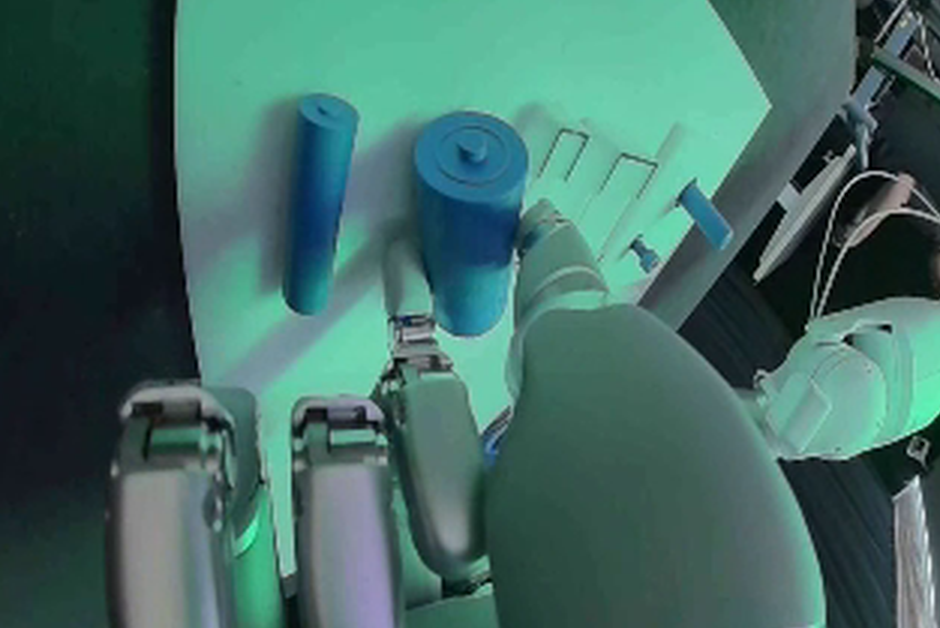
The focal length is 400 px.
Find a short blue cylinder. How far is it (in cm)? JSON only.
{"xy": [470, 169], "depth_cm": 10.5}
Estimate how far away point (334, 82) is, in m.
0.08
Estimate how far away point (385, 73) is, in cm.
9.1
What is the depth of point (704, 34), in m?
0.16
